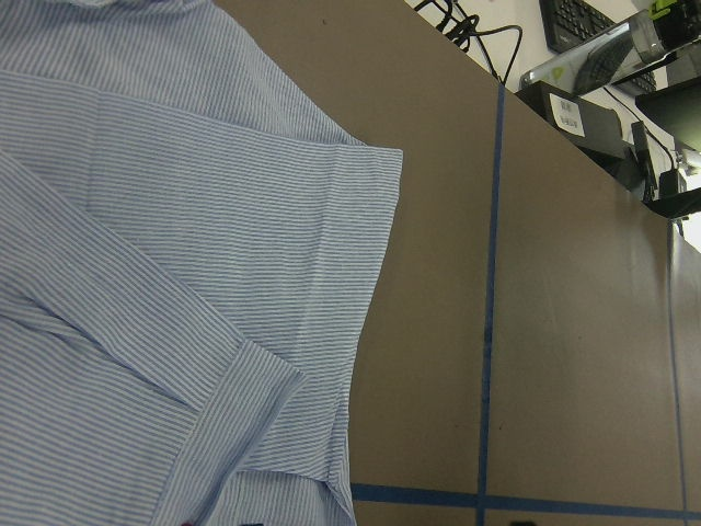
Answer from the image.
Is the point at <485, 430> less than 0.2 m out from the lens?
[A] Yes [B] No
[B] No
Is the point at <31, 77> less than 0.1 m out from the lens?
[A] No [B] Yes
[A] No
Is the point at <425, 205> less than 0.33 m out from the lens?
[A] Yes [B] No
[B] No
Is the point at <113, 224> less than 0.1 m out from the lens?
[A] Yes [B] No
[B] No
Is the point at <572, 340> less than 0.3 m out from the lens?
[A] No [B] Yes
[A] No
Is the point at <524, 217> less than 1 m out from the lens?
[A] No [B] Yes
[B] Yes
